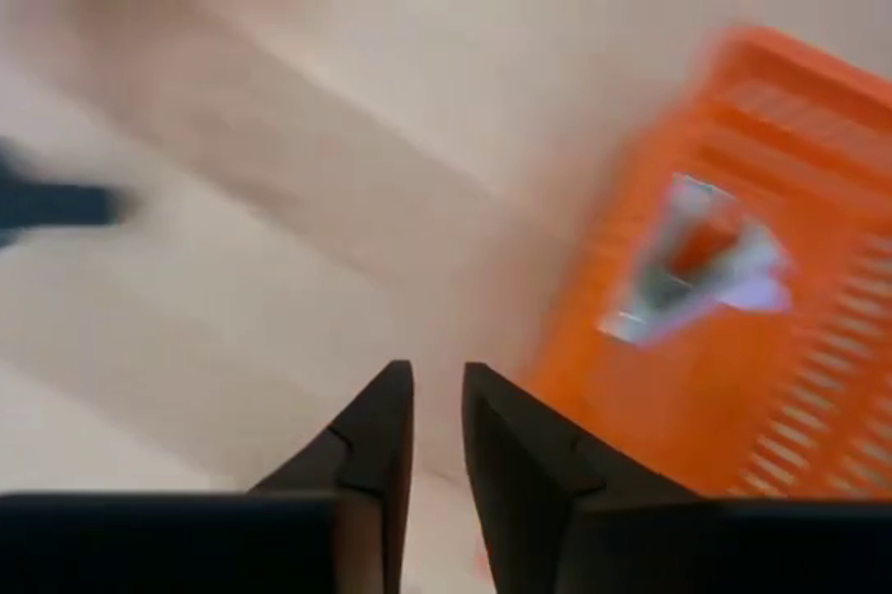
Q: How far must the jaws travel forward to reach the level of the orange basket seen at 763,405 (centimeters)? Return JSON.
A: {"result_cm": 7.2}
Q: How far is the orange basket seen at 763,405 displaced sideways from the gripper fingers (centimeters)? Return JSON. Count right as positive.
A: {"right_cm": 12.5}
